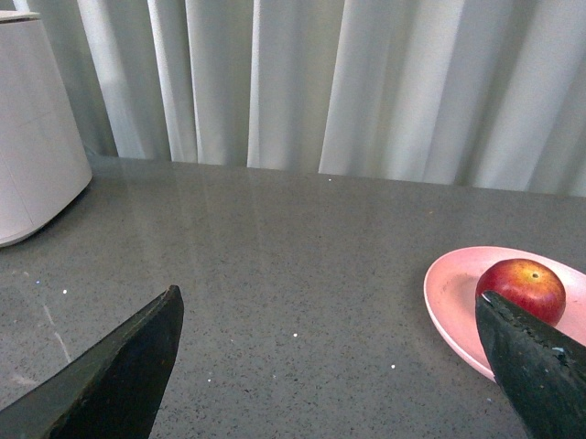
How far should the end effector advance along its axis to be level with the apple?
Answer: 0.207m
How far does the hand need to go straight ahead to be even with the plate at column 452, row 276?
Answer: 0.287m
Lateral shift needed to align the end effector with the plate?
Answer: right: 0.194m
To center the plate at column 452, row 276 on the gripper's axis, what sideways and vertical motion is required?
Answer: right: 0.194m; down: 0.217m
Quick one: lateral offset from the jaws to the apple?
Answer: right: 0.223m
